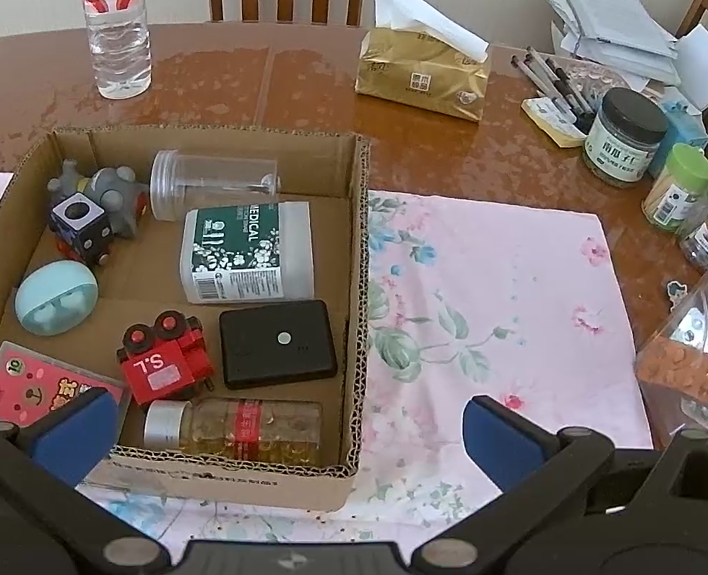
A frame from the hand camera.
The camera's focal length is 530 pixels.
[INFO] the pink card pack located at (x=40, y=391) distance from the white medical bottle located at (x=249, y=251): 15 cm
[INFO] distance from the light blue case located at (x=55, y=305) to the tissue pack located at (x=422, y=76): 39 cm
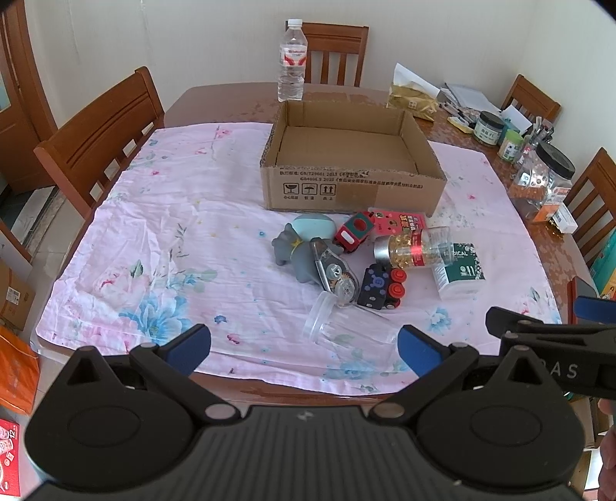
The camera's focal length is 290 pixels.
[INFO] the surface at (x=177, y=329) distance from the cardboard box located at (x=352, y=189): 27 cm
[INFO] distance from the surface at (x=199, y=318) to the surface at (x=529, y=365): 30 cm
